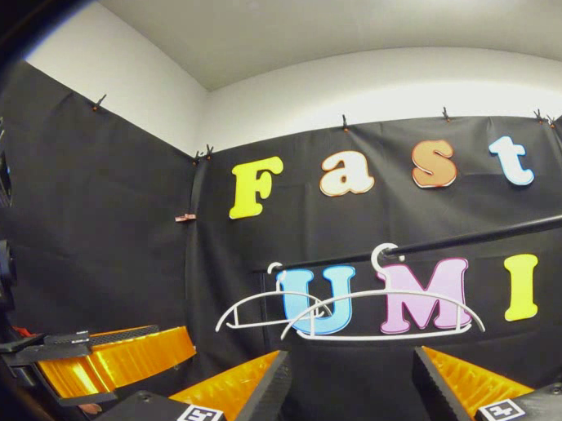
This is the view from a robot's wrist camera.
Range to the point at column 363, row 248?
91.7 centimeters

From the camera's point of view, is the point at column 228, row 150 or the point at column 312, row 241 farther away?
the point at column 228, row 150

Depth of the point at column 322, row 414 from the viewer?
73.8 centimeters

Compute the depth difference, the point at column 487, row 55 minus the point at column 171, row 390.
47.0 centimeters

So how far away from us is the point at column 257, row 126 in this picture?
171.4 centimeters

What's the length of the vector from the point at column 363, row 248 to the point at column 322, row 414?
81.1 centimeters

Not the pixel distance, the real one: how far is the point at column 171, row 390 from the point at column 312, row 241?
99.7 centimeters

